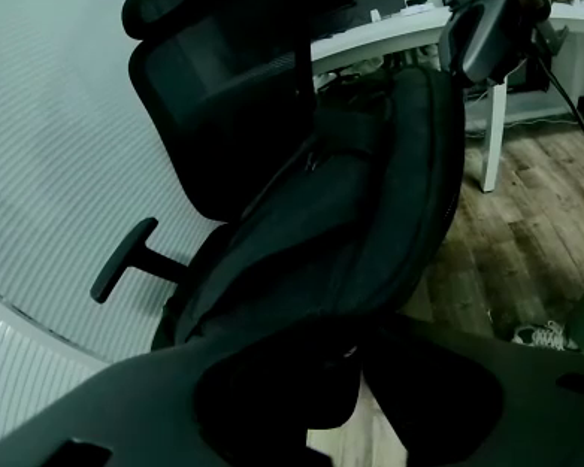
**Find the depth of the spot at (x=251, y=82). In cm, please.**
42.5 cm

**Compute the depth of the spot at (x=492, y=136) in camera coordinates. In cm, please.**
61.9 cm

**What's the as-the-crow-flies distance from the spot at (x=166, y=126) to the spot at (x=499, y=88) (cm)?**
108.7 cm

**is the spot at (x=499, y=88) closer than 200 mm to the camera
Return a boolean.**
false

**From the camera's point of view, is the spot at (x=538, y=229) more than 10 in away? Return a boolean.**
true

